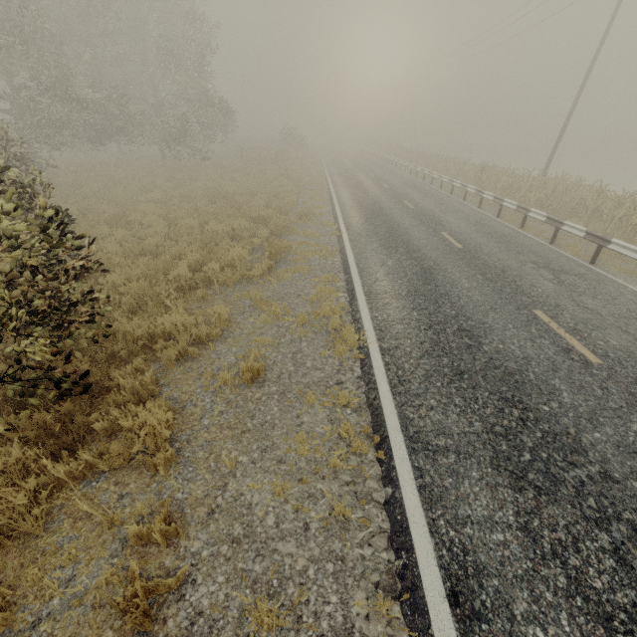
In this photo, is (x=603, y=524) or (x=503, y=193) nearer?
(x=603, y=524)

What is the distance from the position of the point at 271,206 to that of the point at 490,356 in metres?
11.8

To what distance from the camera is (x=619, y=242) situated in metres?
8.94

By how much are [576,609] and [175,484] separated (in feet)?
12.5

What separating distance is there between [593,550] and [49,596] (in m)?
4.75

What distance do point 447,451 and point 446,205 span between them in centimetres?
1541

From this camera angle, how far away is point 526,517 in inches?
123

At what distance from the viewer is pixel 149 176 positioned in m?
20.7

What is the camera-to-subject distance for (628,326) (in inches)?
250

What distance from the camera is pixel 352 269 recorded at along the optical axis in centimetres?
867

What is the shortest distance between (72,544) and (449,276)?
8.33 metres

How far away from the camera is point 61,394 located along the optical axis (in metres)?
3.93

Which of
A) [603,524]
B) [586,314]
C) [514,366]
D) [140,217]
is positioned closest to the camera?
[603,524]

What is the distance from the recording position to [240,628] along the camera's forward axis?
8.30ft

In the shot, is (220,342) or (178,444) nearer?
(178,444)

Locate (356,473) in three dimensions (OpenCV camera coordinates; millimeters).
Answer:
(443, 1791, 3686)

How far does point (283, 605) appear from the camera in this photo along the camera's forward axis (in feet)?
8.73

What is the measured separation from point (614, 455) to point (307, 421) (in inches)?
145

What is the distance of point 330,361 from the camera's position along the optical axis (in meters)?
5.46

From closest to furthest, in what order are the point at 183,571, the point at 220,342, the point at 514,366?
the point at 183,571 → the point at 514,366 → the point at 220,342

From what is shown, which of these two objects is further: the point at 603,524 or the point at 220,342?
the point at 220,342

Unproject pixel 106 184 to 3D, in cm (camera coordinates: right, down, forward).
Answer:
(-1196, -757, 1802)
